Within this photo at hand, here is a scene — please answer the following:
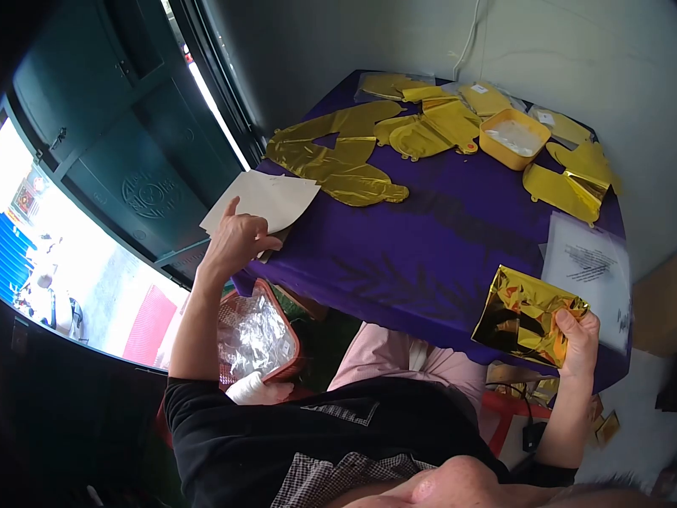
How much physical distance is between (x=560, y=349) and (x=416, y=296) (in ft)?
0.768

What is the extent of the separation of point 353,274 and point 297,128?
46.5cm

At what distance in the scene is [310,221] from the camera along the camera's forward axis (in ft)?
1.604

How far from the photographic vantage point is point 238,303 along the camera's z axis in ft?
3.415

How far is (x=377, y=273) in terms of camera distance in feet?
1.341

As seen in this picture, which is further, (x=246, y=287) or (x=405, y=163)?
(x=246, y=287)

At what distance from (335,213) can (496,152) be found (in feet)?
1.204

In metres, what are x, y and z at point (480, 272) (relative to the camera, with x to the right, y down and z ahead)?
(0.226, 0.030, 0.372)

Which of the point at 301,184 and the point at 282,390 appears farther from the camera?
the point at 282,390

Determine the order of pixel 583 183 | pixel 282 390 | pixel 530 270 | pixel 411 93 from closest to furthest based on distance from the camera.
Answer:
1. pixel 530 270
2. pixel 583 183
3. pixel 411 93
4. pixel 282 390

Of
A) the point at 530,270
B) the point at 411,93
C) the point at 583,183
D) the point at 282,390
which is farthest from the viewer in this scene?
the point at 282,390

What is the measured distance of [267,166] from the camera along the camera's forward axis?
23.16 inches

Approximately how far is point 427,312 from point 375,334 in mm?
232

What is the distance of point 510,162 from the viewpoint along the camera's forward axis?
0.434 m

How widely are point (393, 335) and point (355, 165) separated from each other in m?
0.384

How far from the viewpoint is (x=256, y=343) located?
982mm

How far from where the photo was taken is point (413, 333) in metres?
0.463

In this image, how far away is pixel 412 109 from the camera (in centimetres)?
60.3

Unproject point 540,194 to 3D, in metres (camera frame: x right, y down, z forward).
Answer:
(0.413, -0.127, 0.408)

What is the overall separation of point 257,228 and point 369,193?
0.228 metres

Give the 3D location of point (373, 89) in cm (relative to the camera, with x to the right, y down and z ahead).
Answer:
(9.2, -50.7, 68.0)

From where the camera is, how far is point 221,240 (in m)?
0.347

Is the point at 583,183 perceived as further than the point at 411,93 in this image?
No
